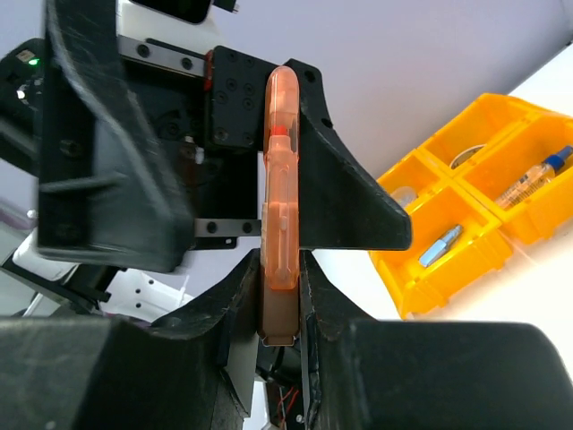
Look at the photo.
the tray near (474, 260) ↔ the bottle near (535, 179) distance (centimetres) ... 15
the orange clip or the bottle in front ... orange clip
